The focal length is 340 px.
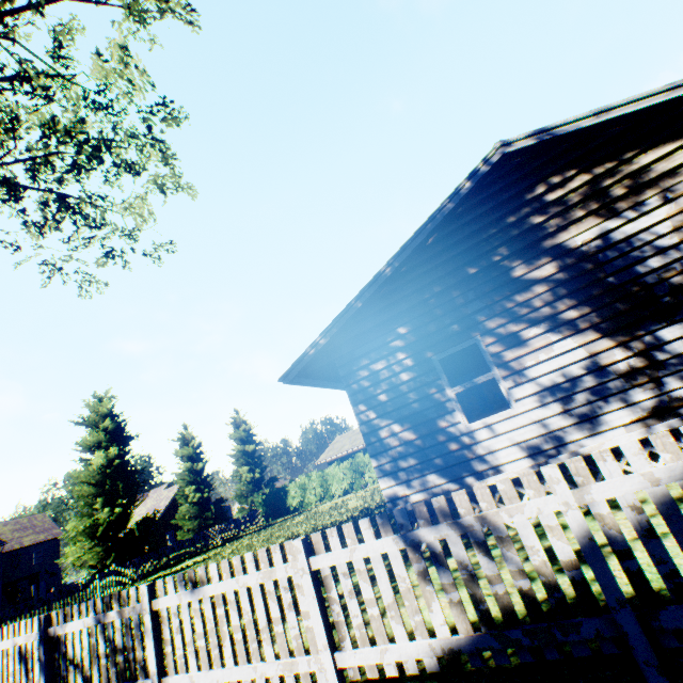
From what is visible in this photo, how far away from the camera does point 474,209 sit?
287 inches

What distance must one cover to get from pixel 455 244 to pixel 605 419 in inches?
167

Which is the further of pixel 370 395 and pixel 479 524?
pixel 370 395

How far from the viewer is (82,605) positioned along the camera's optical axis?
493cm

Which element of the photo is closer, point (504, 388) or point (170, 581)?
point (170, 581)

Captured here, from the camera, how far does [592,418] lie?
5.78 metres

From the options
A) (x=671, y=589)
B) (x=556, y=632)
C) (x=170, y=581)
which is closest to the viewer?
(x=671, y=589)

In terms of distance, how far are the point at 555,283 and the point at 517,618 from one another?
560cm

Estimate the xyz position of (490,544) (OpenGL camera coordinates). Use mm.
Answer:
(2433, -3323, -5582)

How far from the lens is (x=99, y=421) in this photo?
2641 centimetres

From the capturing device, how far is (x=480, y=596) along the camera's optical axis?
2.76m

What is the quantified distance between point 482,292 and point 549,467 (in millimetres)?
4893

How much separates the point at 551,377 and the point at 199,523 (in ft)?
106

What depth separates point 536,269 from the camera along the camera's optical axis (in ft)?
21.5

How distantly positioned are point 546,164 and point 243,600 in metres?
8.74

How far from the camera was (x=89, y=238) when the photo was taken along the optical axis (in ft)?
45.7

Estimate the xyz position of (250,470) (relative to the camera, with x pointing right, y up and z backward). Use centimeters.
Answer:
(-999, -1407, -3738)

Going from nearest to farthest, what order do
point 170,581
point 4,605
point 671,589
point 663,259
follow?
point 671,589 → point 170,581 → point 663,259 → point 4,605

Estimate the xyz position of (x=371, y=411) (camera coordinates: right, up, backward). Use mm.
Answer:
(672, -1544, -7543)

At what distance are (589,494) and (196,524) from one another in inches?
1307

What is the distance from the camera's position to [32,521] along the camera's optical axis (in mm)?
48469

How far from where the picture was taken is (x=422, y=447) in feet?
22.8

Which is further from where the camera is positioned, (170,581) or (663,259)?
(663,259)
